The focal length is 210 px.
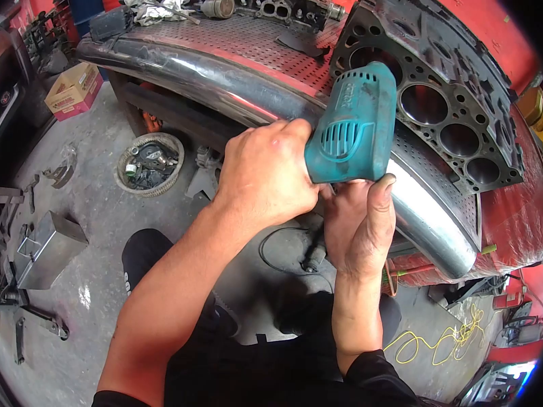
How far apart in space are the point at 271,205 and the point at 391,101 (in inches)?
6.18

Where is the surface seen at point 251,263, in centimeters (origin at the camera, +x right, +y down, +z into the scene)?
(-7.6, 23.0, 76.8)

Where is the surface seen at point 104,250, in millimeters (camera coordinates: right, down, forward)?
(-694, 194, 650)

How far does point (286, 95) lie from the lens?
26.6 cm

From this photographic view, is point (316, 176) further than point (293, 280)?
No

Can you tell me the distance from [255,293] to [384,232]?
0.660m

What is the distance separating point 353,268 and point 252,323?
2.103 ft

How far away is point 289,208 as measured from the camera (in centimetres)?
18.4

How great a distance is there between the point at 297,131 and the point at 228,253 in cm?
12.3

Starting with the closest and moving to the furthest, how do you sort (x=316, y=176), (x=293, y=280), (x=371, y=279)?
(x=316, y=176) < (x=371, y=279) < (x=293, y=280)

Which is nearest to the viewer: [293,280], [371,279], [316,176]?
[316,176]

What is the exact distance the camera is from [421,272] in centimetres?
67.8

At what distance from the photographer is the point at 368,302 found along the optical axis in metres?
0.226

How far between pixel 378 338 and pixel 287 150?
13.20 inches

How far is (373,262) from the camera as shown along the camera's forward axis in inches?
7.04

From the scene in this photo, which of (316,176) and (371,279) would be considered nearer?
(316,176)

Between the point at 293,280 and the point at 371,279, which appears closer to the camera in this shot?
the point at 371,279

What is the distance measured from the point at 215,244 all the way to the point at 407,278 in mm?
987

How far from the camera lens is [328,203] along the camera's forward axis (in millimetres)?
242

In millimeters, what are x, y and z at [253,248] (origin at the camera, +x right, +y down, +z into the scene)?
(-67, 173, 799)

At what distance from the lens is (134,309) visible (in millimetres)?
158

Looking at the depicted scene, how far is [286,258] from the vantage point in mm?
816

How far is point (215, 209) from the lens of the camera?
18.5 cm
